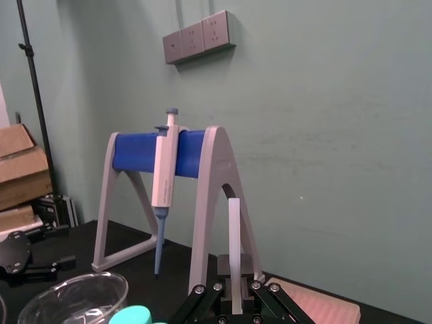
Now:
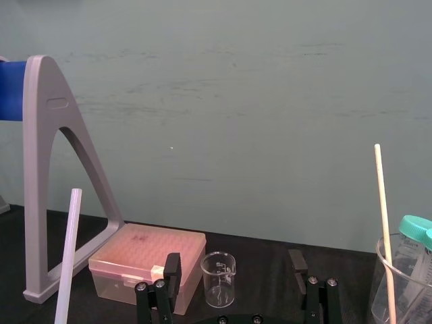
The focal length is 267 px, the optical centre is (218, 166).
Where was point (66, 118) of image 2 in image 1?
[227, 176]
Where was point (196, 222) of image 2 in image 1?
[324, 279]
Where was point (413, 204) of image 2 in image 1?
out of view
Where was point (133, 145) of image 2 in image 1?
[262, 192]
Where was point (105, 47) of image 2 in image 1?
[244, 105]
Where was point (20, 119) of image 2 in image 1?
[194, 177]
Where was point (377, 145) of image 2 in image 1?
out of view
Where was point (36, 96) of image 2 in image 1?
[210, 159]
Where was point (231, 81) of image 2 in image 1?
[373, 131]
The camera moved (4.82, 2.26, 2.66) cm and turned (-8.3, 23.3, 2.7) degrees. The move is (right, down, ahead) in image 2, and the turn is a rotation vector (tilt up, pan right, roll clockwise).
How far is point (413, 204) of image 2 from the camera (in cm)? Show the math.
Match in image 1: out of view, so can't triangulate
Depth by eye ≈ 59.5 cm
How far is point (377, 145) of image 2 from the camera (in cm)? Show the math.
Match in image 1: out of view, so can't triangulate
Depth by eye ≈ 26.9 cm
